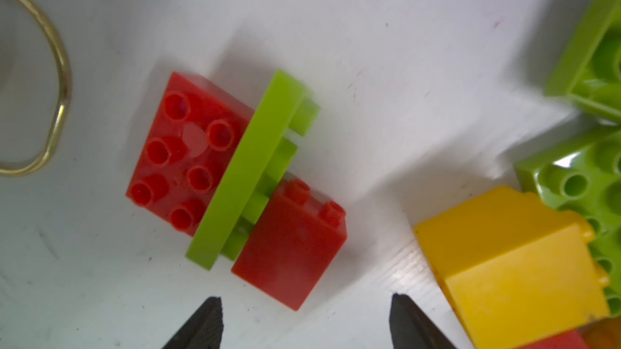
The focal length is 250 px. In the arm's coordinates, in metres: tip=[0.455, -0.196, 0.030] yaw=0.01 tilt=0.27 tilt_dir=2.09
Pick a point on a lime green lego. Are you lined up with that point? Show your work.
Lime green lego: at (287, 109)
Where the gripper would land: (308, 299)
Gap right in the picture ≈ -0.003 m
Gap up in the picture ≈ 0.070 m
Picture right, in the arm's axes = (cos(yaw), sin(yaw)) = (cos(0.01), sin(0.01)) = (1.000, 0.010)
Picture up, in the arm's axes = (-sin(yaw), cos(yaw)) = (-0.010, 1.000)
Move = gap right * picture right + gap up * picture up = -0.003 * (1.000, 0.010) + 0.070 * (-0.010, 1.000) = (-0.004, 0.070) m
Target = tip + move = (0.455, -0.196) + (-0.004, 0.070) = (0.451, -0.126) m
Distance to move = sqrt((-0.004)^2 + 0.070^2) = 0.070 m
Lined up (within 0.02 m)? 0.070 >= 0.02, so no
